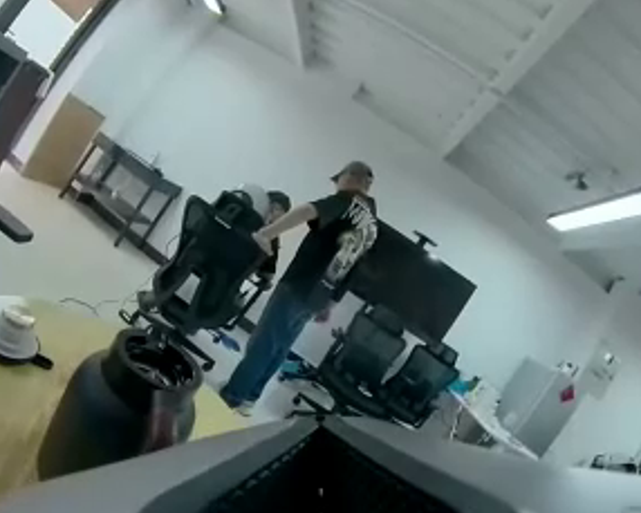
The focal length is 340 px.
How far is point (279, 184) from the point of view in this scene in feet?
11.321

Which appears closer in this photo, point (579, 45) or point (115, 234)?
point (579, 45)

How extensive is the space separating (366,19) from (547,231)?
113.74 inches

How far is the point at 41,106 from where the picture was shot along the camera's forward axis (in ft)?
9.260

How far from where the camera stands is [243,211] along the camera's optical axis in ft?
5.476

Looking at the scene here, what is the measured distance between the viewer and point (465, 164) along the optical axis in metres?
3.432

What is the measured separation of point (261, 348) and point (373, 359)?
119.9 centimetres

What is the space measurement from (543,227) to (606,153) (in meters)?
1.464

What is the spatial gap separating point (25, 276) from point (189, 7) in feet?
12.128

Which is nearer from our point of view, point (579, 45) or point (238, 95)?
point (579, 45)

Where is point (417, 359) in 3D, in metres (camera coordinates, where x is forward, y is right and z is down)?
(3.106, 0.939, 0.998)

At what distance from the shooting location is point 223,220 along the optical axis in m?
1.632

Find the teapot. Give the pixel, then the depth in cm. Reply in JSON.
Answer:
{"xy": [119, 397], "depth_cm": 26.2}

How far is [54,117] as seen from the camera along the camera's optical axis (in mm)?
2804

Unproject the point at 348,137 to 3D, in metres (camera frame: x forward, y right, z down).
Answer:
(3.478, 0.293, -1.266)

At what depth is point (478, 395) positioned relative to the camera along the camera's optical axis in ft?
8.491

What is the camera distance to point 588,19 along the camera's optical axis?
1.292 meters

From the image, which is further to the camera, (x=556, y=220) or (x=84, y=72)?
(x=84, y=72)
